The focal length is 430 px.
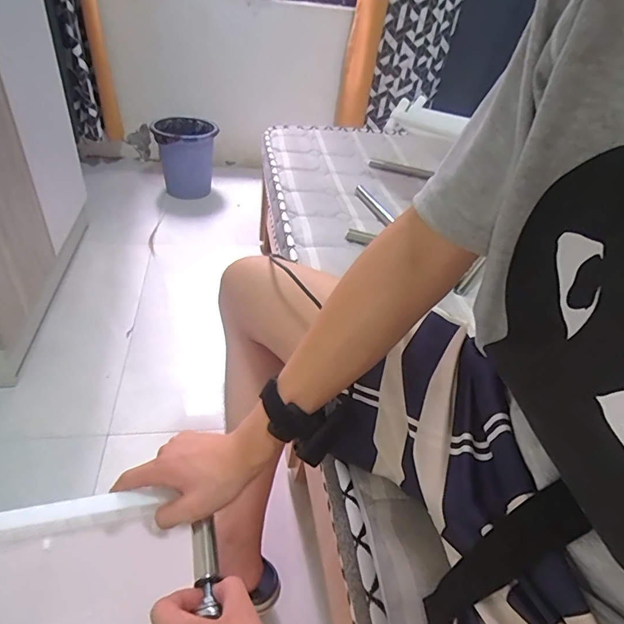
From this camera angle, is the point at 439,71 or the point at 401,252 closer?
the point at 401,252

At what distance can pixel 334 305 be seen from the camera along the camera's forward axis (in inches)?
14.37

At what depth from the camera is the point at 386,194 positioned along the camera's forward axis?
1018 millimetres

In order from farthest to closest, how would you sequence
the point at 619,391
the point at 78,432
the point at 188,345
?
the point at 188,345 > the point at 78,432 > the point at 619,391

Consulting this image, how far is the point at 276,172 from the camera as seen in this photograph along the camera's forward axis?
101.4cm

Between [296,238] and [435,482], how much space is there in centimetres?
52.7

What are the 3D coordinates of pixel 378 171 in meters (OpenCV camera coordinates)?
(0.171, -0.362, 1.112)

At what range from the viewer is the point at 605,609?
270 millimetres

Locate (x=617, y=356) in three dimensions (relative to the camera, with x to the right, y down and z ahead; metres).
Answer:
(0.157, 0.023, 0.225)

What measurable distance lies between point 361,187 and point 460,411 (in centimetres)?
71.6

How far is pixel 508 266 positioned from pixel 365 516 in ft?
0.918

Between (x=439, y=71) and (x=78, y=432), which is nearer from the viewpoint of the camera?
(x=78, y=432)

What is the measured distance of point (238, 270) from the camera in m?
0.600

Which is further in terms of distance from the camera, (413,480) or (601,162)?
(413,480)

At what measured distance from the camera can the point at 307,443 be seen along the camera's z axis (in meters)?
0.418

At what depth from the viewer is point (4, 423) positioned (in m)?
0.876

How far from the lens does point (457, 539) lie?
35.1cm

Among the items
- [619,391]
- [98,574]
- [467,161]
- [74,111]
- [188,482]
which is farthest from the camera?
[74,111]

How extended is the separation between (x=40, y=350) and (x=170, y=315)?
12.78 inches

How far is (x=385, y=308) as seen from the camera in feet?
1.151

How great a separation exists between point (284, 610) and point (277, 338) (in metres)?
0.481

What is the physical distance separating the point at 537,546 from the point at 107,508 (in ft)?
1.140

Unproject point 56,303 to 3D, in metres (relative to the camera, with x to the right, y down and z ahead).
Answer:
(-0.697, -0.022, 1.154)
